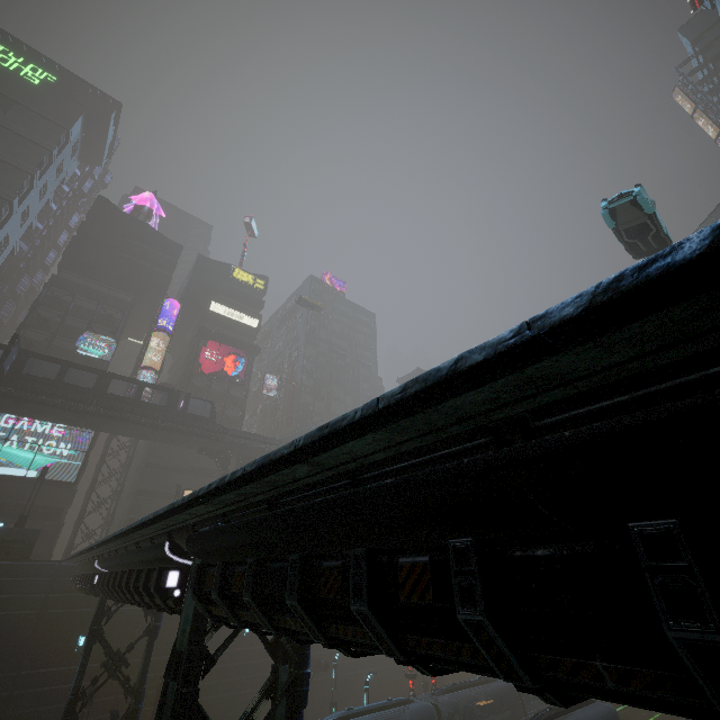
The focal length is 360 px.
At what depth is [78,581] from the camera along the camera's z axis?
887 inches

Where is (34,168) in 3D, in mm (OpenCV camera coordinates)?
(-46083, -27140, 50938)

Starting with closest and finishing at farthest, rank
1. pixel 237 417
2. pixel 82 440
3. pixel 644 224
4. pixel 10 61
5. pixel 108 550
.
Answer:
pixel 644 224
pixel 108 550
pixel 82 440
pixel 237 417
pixel 10 61

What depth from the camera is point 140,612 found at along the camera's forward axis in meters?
27.4

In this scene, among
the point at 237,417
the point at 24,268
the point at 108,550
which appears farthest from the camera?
the point at 24,268

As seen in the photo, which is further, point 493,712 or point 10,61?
point 10,61

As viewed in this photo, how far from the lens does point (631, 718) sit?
31.4 meters

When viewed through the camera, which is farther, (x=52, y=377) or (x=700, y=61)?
(x=700, y=61)

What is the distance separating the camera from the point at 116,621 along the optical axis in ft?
86.6

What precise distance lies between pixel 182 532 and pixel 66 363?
96.3 ft

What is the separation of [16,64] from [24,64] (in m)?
1.50

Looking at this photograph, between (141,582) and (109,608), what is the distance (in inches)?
408

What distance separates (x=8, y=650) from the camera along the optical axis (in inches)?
901

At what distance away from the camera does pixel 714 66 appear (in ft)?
171

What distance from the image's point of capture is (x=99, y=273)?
47219 mm

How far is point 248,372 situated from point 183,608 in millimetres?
49180

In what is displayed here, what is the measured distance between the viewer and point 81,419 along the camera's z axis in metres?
32.2

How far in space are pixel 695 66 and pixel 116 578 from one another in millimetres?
91031

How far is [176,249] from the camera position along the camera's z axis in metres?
54.8

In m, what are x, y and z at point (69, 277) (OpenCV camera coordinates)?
(-36.40, -10.35, 45.06)

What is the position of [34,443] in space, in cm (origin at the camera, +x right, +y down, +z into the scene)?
(-3200, 824, 3538)

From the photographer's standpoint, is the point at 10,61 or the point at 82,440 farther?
the point at 10,61

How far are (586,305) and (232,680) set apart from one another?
1562 inches
